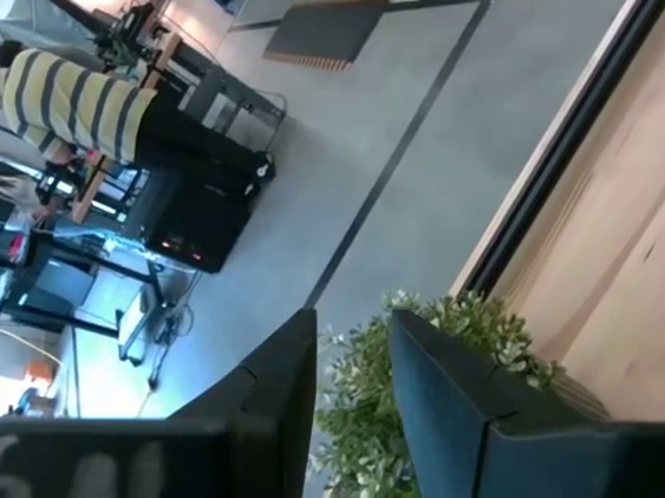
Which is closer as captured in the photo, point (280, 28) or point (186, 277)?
point (186, 277)

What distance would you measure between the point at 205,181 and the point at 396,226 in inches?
56.47

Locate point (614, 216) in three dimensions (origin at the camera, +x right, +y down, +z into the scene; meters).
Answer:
(0.255, -0.030, 0.413)

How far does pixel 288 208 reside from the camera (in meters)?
2.619

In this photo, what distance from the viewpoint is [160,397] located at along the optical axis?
2.896 meters

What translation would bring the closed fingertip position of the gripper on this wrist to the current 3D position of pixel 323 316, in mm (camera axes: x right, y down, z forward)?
(-50, 281, 1908)

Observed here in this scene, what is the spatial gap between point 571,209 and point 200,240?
2681 mm

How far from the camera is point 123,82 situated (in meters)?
2.336

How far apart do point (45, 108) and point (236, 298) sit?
4.679 feet

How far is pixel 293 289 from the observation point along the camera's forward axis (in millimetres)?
2281

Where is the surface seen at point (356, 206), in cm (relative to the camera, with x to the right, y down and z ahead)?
(11.2, -20.2, 215.3)

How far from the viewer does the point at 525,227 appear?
0.468 metres

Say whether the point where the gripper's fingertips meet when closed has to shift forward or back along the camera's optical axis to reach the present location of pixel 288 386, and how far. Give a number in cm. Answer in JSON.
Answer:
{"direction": "back", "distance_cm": 4.3}

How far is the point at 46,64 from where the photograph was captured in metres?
2.227

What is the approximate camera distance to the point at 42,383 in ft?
16.522

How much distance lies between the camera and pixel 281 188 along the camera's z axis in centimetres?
278.2

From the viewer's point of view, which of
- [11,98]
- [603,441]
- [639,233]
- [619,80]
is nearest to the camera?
[603,441]

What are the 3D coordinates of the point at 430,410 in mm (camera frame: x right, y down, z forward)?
(17, 29, 80)

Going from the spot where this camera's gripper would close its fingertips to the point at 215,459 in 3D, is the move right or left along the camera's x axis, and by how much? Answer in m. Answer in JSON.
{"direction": "left", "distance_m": 0.016}

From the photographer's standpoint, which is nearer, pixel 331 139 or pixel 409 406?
pixel 409 406

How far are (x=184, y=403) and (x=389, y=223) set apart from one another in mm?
1677

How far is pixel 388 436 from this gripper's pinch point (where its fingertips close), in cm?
14.0

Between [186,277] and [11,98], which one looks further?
[186,277]

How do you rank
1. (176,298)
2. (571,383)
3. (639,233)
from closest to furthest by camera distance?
(571,383) → (639,233) → (176,298)

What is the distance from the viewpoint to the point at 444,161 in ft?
6.051

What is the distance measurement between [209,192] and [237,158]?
28.5 centimetres

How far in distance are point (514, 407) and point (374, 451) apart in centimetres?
18.3
